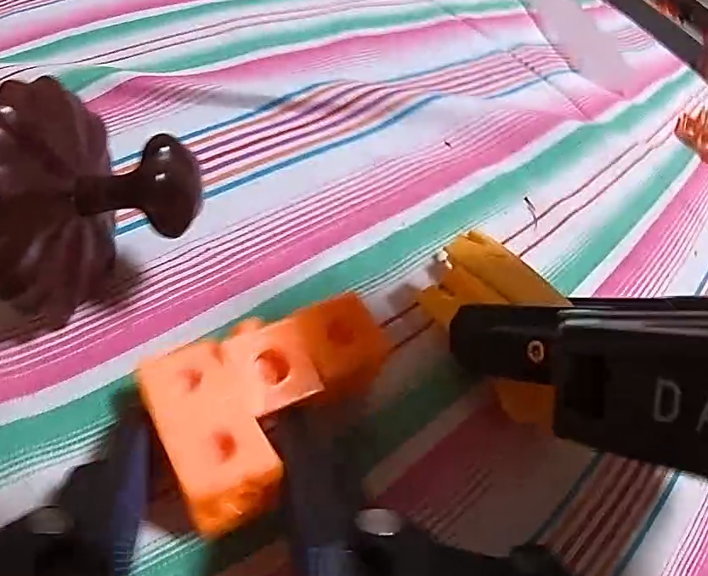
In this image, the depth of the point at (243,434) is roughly 104 millimeters.
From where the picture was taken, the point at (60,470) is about 104 millimeters away.
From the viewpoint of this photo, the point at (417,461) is 134 millimeters away.
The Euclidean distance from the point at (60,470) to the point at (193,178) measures 77 millimeters.
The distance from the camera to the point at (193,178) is 114 millimeters.
